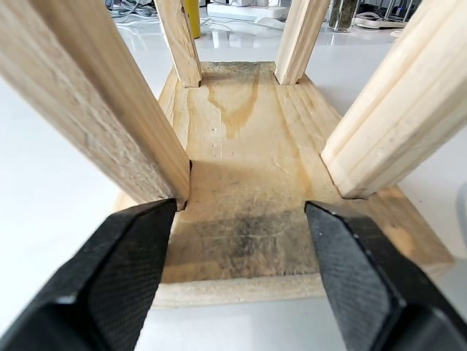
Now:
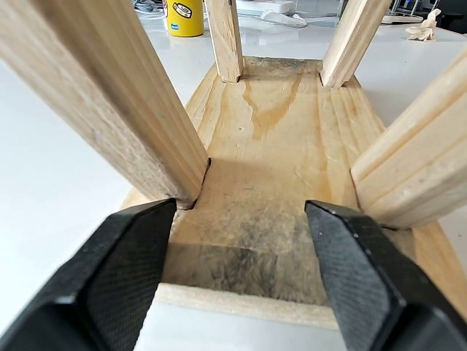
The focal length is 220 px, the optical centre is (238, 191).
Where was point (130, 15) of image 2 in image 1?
moved
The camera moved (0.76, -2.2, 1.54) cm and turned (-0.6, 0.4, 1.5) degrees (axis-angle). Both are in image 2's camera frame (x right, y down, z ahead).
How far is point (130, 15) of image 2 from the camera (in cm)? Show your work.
In image 1: it moved, so can't triangulate
Depth by eye ≈ 6.5 cm
